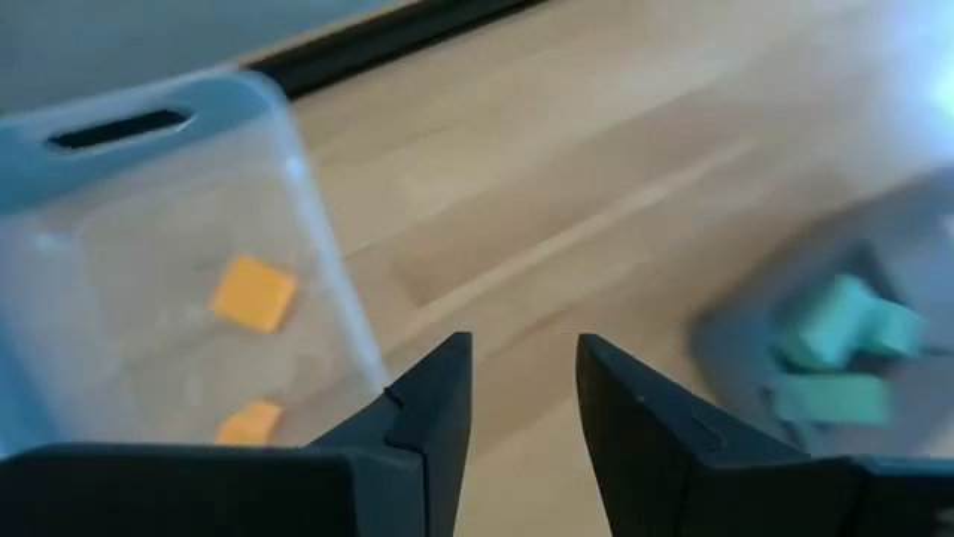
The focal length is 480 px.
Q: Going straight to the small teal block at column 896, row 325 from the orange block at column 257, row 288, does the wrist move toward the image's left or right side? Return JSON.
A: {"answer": "right"}
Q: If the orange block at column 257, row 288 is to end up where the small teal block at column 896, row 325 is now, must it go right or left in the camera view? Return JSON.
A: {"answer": "right"}
